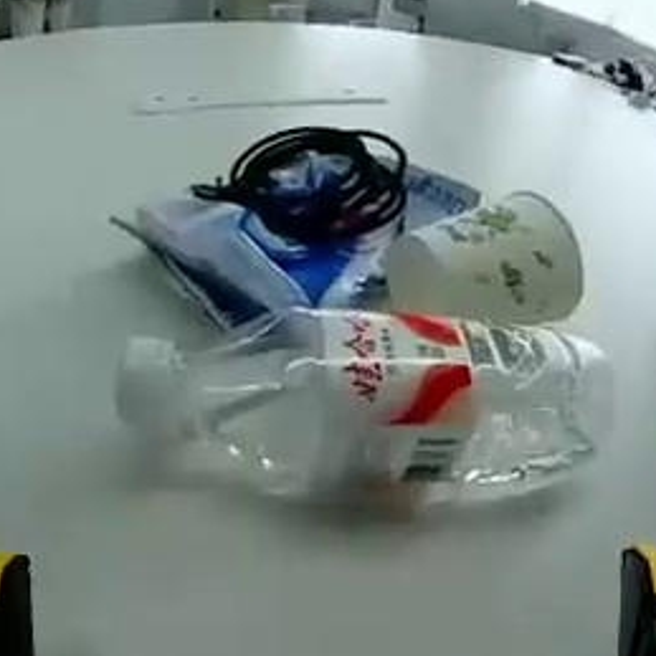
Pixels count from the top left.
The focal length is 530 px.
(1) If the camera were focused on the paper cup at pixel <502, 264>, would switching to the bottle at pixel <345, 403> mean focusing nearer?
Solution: yes
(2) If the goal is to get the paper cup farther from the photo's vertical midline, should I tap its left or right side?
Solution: left
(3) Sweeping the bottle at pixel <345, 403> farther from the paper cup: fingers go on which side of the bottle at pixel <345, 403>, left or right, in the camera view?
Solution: right
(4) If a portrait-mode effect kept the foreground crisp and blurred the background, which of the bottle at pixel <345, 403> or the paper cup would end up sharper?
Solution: the bottle
